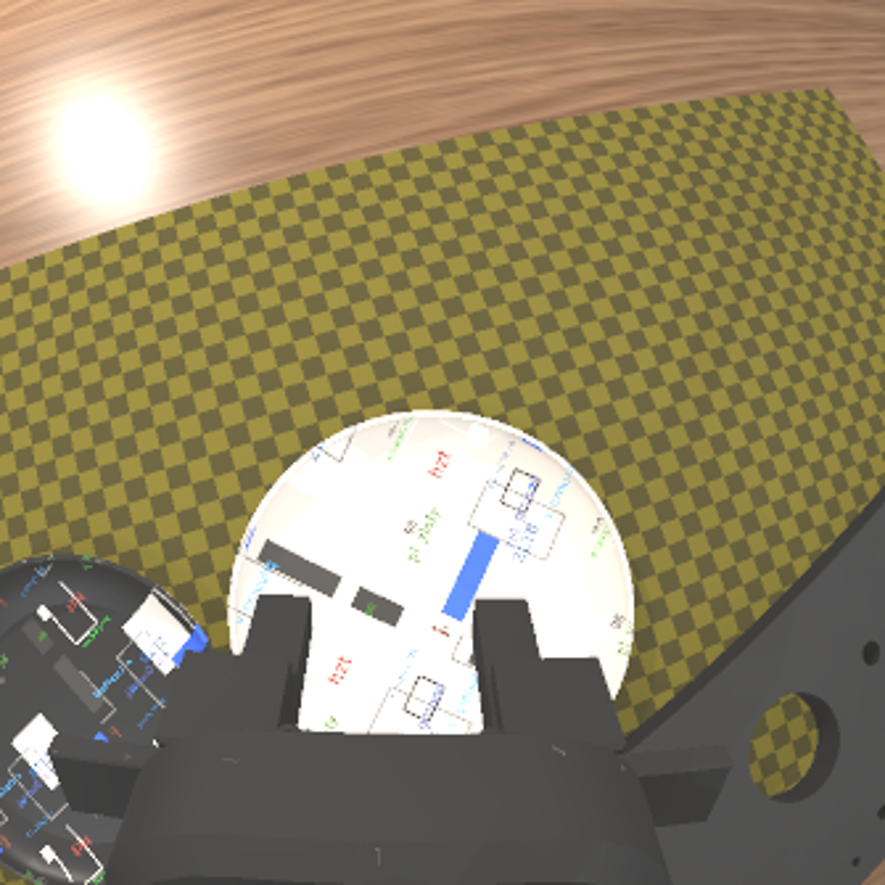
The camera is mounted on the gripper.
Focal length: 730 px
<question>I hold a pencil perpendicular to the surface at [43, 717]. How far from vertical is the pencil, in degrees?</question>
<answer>About 0 deg</answer>
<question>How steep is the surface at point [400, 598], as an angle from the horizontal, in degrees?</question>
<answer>About 0 deg</answer>
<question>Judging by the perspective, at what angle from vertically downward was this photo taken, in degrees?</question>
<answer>About 17 deg</answer>
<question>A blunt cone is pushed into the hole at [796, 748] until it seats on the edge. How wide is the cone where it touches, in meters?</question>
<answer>About 0.047 m</answer>
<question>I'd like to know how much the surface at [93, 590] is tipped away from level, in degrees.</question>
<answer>About 21 deg</answer>
